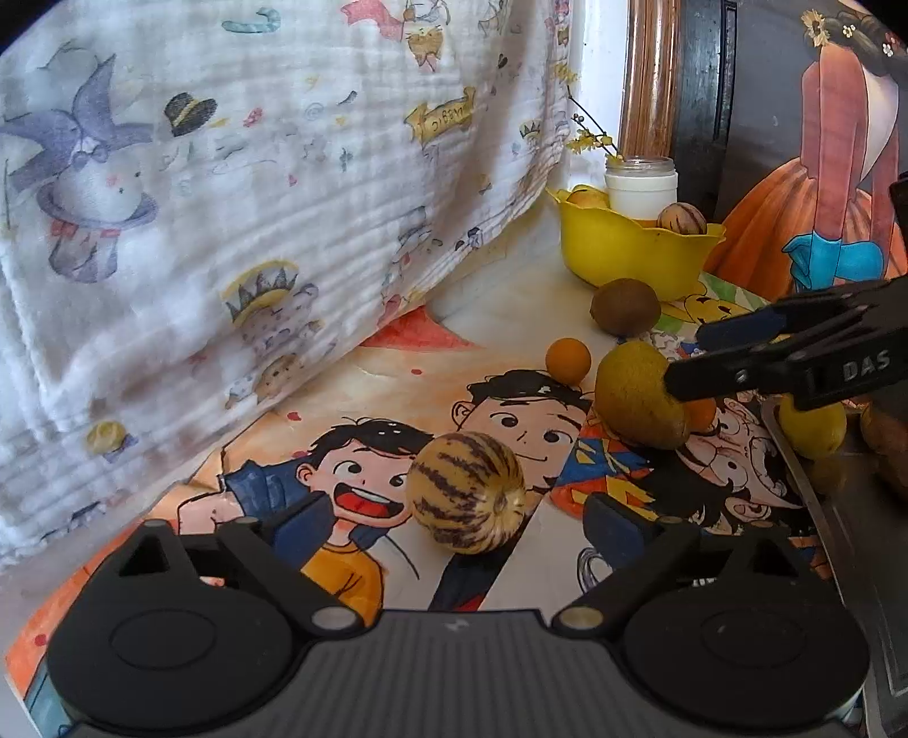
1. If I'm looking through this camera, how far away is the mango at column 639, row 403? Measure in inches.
about 8.7 inches
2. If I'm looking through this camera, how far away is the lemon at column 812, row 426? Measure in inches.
about 8.4 inches
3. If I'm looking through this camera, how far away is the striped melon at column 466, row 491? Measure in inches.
about 5.9 inches
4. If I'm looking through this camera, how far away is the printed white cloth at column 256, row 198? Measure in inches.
about 4.8 inches
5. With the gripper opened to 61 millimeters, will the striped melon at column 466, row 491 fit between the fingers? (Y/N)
Y
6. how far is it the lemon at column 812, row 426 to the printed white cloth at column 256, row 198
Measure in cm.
about 34.3 centimeters
